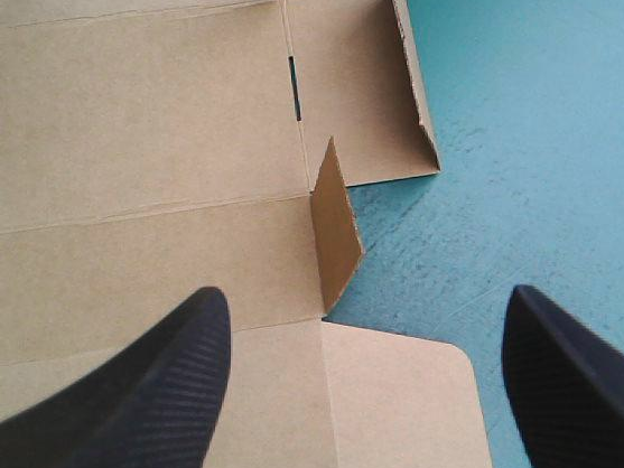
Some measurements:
Measured from the fingertips, the slit is 37 cm away.
Straight-line range from the fingertips to the box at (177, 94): 38 cm.
